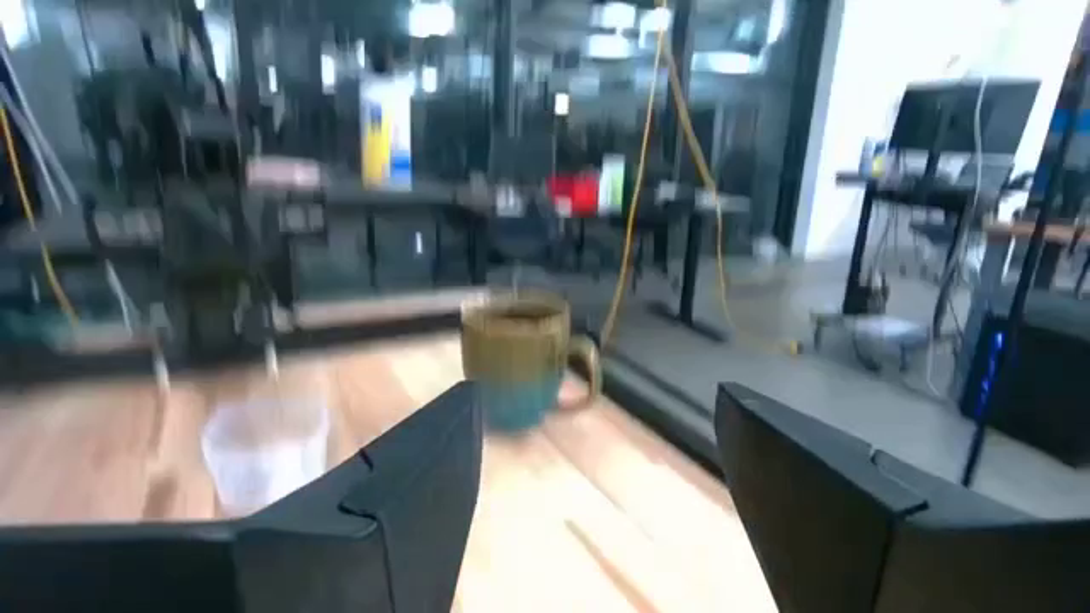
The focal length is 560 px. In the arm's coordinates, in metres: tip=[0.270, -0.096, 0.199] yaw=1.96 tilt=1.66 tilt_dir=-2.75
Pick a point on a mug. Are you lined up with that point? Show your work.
Mug: at (525, 360)
Spot straight below the gripper: below the picture
Gap right in the picture: about -0.032 m
Gap up in the picture: about 0.346 m
Picture right, in the arm's axes = (cos(yaw), sin(yaw)) = (cos(1.96), sin(1.96)) = (-0.379, 0.925)
Picture up, in the arm's axes = (-sin(yaw), cos(yaw)) = (-0.925, -0.379)
Move = gap right * picture right + gap up * picture up = -0.032 * (-0.379, 0.925) + 0.346 * (-0.925, -0.379) = (-0.308, -0.161) m
New position = tip + move = (0.270, -0.096) + (-0.308, -0.161) = (-0.038, -0.257) m
Length of the move = sqrt((-0.308)^2 + (-0.161)^2) = 0.348 m
Lined up (within 0.02 m)? 0.348 >= 0.02, so no
